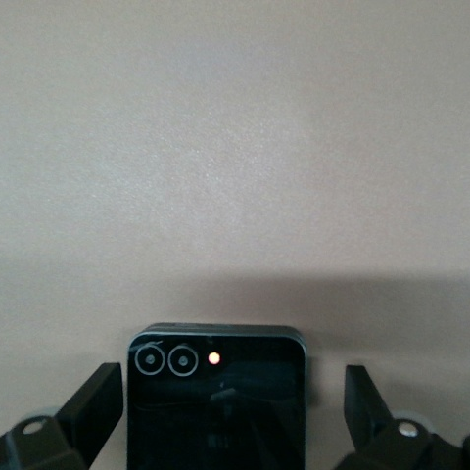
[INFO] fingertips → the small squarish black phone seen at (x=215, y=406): 2.0 cm.
